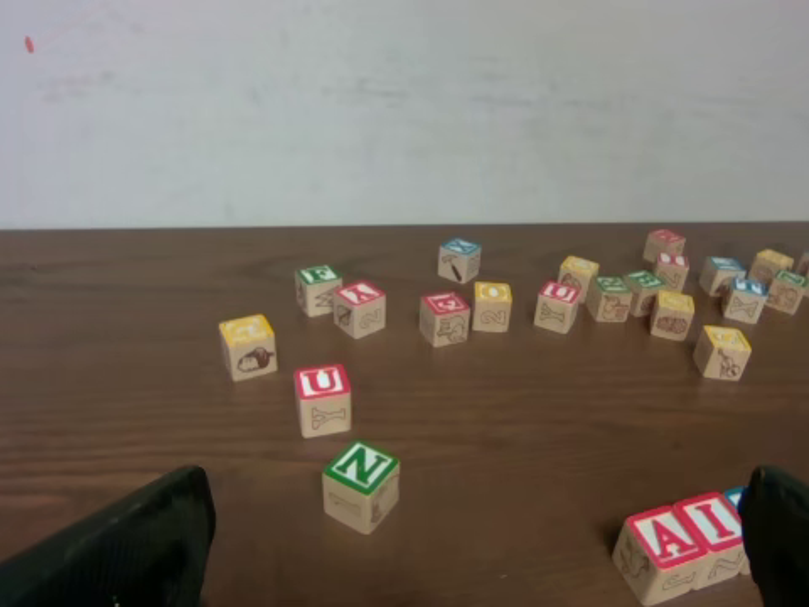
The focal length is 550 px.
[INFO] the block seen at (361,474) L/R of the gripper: left
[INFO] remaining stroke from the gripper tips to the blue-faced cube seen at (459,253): 40 centimeters
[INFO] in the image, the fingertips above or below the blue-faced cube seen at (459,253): below
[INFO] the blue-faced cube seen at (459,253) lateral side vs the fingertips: left
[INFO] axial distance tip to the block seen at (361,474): 14 centimeters
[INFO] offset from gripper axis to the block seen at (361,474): left 6 centimeters; down 12 centimeters
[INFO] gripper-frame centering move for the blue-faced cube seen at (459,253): left 1 centimeter, down 11 centimeters
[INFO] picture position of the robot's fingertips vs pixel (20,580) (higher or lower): higher
